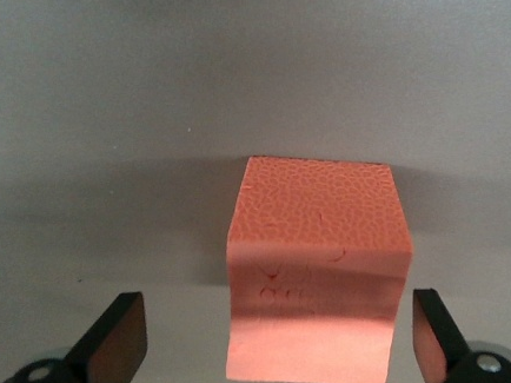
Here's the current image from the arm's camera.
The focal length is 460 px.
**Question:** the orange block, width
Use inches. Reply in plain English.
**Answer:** About 2.2 inches, judging by the image.

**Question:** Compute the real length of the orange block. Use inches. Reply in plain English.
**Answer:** Approximately 3.2 inches.

